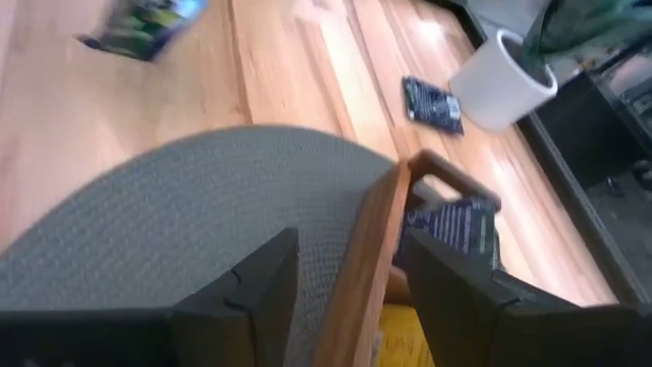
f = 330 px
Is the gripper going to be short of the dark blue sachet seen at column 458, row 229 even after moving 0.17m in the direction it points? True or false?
false
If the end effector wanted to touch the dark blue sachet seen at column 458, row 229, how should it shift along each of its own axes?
Go 6.8cm right, 3.6cm down and 7.6cm forward.
